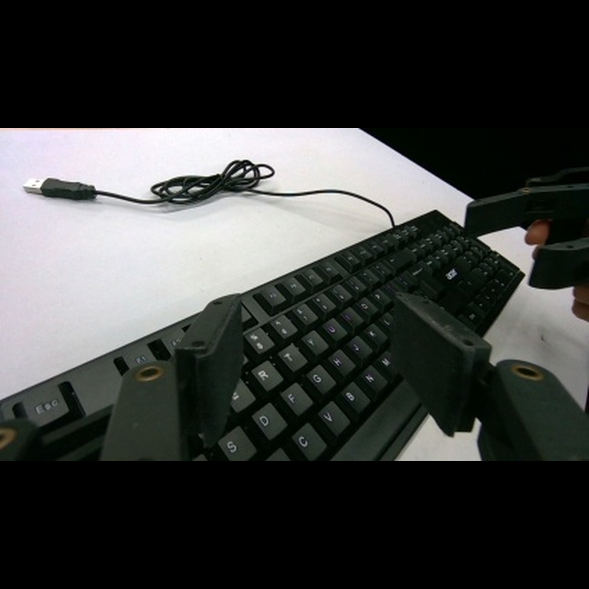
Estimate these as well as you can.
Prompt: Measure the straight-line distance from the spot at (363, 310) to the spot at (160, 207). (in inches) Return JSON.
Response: {"value_in": 7.6}

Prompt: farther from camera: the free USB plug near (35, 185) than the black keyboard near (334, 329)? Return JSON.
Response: {"value": true}

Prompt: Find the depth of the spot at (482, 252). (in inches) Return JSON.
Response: {"value_in": 13.3}

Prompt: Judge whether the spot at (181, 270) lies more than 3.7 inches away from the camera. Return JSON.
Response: {"value": true}

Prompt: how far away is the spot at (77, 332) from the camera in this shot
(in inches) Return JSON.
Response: {"value_in": 6.6}

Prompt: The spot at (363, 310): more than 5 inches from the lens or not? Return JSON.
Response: {"value": true}

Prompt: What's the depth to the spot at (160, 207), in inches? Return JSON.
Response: {"value_in": 10.3}

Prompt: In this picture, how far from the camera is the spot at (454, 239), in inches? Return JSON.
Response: {"value_in": 13.4}

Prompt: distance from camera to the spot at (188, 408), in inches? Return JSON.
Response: {"value_in": 2.6}

